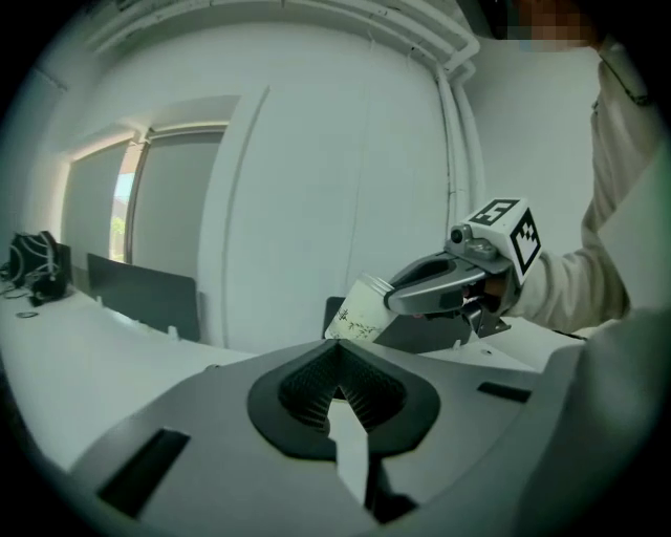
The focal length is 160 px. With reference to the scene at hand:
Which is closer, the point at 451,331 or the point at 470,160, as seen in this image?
the point at 451,331

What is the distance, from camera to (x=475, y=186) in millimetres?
735

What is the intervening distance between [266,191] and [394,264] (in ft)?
1.948

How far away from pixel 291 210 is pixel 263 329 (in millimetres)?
473

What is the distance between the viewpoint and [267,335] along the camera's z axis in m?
0.572

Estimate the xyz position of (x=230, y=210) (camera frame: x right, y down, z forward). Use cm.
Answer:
(-38.1, -20.0, 48.4)

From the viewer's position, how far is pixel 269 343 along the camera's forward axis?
57.7 cm

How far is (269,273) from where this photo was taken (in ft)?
1.809

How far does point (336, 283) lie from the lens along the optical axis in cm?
61.1

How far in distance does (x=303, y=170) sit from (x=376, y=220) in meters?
0.352

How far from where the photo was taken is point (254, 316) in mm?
553

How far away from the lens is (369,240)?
62.7 centimetres

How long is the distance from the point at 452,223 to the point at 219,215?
3.426 feet

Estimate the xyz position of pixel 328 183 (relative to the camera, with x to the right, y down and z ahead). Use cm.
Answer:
(-3.1, -32.1, 56.6)

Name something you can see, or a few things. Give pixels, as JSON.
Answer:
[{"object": "dark bag", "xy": [31, 262]}]

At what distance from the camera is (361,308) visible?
16.5 centimetres

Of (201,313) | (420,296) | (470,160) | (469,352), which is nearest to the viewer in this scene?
(420,296)
